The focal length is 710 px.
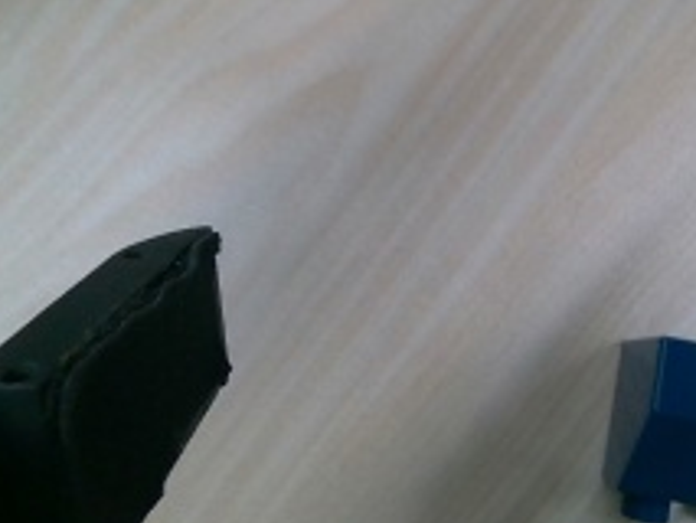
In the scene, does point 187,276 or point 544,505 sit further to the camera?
point 544,505

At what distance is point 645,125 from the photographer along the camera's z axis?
152 millimetres

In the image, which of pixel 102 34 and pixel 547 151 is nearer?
pixel 547 151

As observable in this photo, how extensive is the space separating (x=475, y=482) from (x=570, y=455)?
21 millimetres

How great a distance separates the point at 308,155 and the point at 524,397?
72 millimetres

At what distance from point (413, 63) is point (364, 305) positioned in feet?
0.19

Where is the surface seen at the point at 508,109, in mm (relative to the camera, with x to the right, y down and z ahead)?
(37, -35, 158)

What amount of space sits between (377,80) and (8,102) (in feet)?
0.28

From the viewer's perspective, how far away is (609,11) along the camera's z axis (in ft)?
0.51

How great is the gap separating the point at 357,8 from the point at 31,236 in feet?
0.30

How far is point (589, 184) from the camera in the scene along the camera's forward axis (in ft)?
0.50

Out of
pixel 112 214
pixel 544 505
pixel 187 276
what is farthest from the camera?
pixel 112 214

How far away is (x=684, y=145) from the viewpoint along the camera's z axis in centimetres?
15.0

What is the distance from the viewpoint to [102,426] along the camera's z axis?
73 millimetres

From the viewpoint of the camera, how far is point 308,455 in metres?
0.15

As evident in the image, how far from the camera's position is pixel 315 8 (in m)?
0.17

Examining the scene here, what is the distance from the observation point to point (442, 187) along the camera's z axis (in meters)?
0.16

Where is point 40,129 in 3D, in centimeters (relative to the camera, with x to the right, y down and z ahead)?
(-7.0, -3.1, 17.5)

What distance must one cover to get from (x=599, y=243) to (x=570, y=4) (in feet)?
0.19

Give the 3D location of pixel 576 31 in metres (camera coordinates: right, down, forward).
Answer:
(0.053, -0.054, 0.157)

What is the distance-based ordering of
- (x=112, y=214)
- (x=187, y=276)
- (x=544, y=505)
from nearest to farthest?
(x=187, y=276) < (x=544, y=505) < (x=112, y=214)

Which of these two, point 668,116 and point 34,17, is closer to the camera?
point 668,116

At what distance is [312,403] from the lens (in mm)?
156
